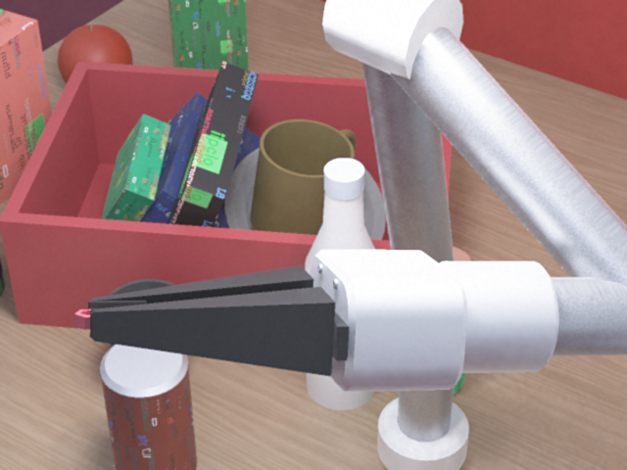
1. how far away is the box at (137, 171) from the camera in this shot
I need it in m. A rough figure will do.
About 1.2 m.
2. I'd like to know the distance between the spot at pixel (325, 80) and the mug at (288, 190). I need it in m. A rough figure will do.
About 0.2 m.
3. Range to the spot at pixel (251, 18) (m)? A rough figure will do.
About 1.6 m.
4. How far does the camera sit from the can at (149, 409) (m)? A rough figure will do.
About 1.0 m.
5. Depth check: which is nearer the camera, the mug at (288, 190) or the spot at pixel (26, 117)?
The mug at (288, 190).
6. Estimate how far from the lens the spot at pixel (276, 179) is. I need it in m. A rough figure will do.
About 1.1 m.
7. The spot at pixel (505, 429) closer than 2.6 m to the lens? Return a boolean.
True
